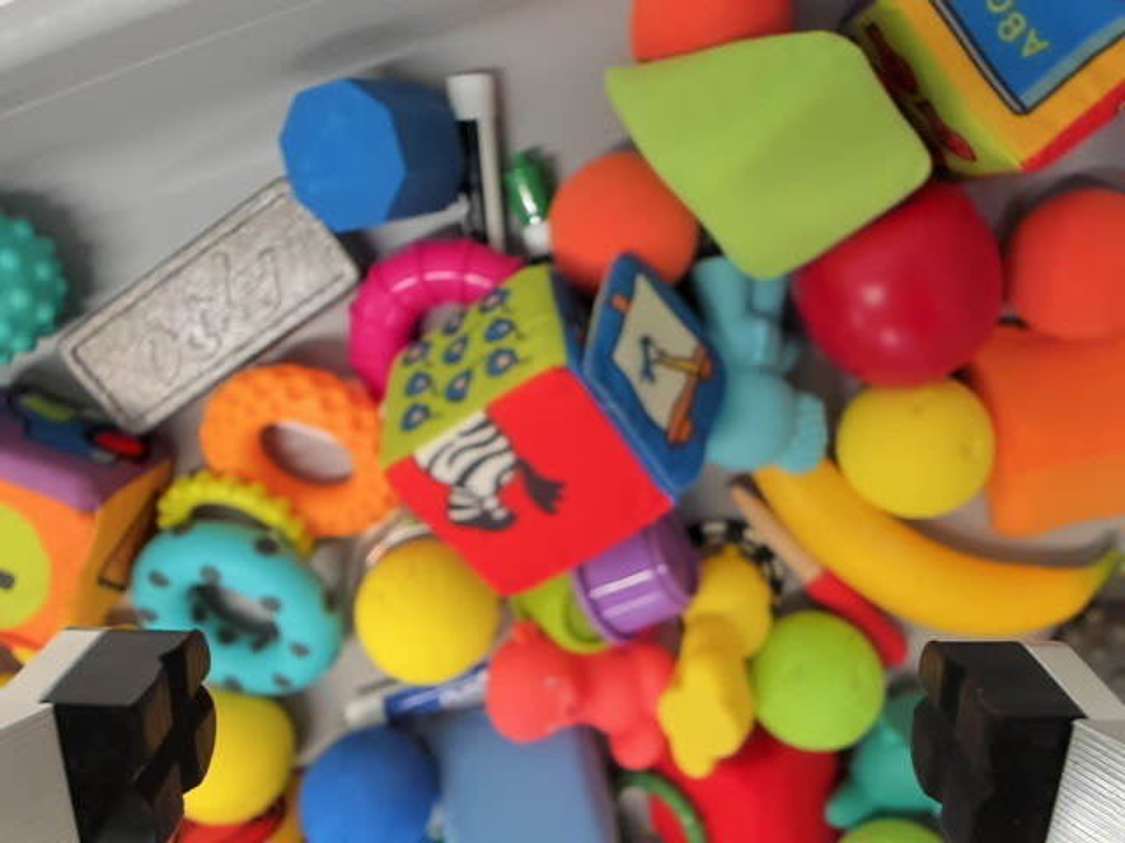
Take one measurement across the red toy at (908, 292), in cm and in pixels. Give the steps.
Real size ~ 6.7 cm
Edge pixels: (866, 229), (957, 366)
Size in pixels = sqrt((957 - 866)**2 + (366 - 229)**2) = 164 px
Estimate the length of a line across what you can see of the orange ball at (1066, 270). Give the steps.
Real size ~ 5.8 cm
Edge pixels: (1066, 194), (1066, 338)
Size in pixels = 338 - 194 = 144 px
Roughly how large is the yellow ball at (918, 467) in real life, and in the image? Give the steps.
Real size ~ 5.6 cm
Edge pixels: (909, 389), (924, 516)
Size in pixels = sqrt((924 - 909)**2 + (516 - 389)**2) = 128 px
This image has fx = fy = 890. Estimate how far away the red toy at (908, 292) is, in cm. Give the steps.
Distance from the camera = focal length * real size / size in pixels = 890 * 6.7 / 164 = 36.4 cm
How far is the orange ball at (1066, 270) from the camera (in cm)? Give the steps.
Distance from the camera = focal length * real size / size in pixels = 890 * 5.8 / 144 = 35.8 cm
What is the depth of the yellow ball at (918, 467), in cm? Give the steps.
Distance from the camera = focal length * real size / size in pixels = 890 * 5.6 / 128 = 38.9 cm
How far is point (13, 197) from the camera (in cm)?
37.4
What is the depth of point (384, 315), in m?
0.37
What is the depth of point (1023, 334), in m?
0.39
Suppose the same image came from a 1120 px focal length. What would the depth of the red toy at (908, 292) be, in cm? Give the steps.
Distance from the camera = focal length * real size / size in pixels = 1120 * 6.7 / 164 = 45.8 cm
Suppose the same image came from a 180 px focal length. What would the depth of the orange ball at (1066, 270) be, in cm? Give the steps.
Distance from the camera = focal length * real size / size in pixels = 180 * 5.8 / 144 = 7.2 cm
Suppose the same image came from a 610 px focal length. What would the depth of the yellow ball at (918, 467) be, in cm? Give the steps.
Distance from the camera = focal length * real size / size in pixels = 610 * 5.6 / 128 = 26.7 cm
